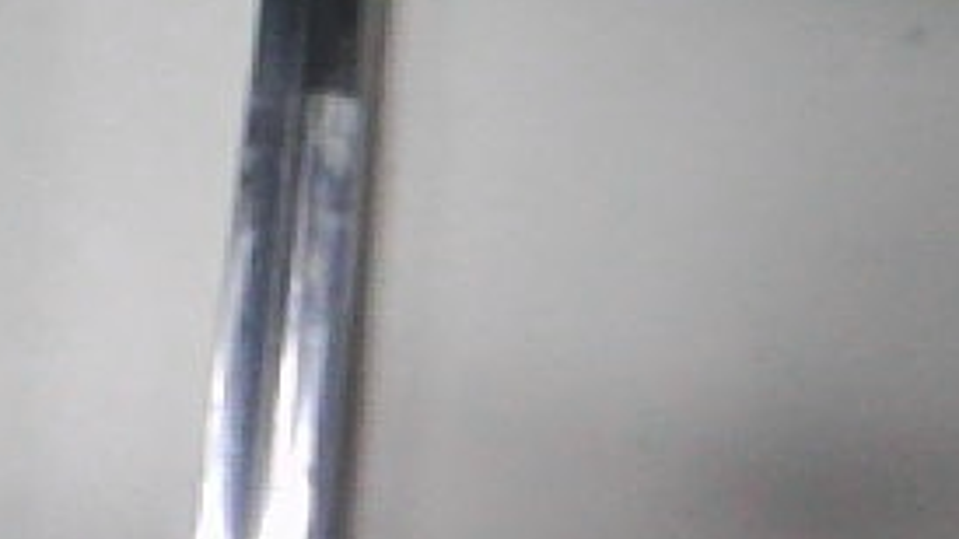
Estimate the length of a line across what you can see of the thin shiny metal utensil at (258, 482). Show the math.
Real size ≈ 1.2 cm
Endpoints: (204, 476), (339, 491)
Apparent size = √((339 - 204)² + (491 - 476)²) = 136 px
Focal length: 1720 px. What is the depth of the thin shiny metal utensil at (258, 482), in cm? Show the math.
Depth = focal length × real size / apparent size = 1720 × 1.2 / 136 = 15.2 cm
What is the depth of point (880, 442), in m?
0.144
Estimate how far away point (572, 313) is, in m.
0.147
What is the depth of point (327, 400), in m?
0.152
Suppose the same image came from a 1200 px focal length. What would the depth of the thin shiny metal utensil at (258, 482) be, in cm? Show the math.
Depth = focal length × real size / apparent size = 1200 × 1.2 / 136 = 10.6 cm
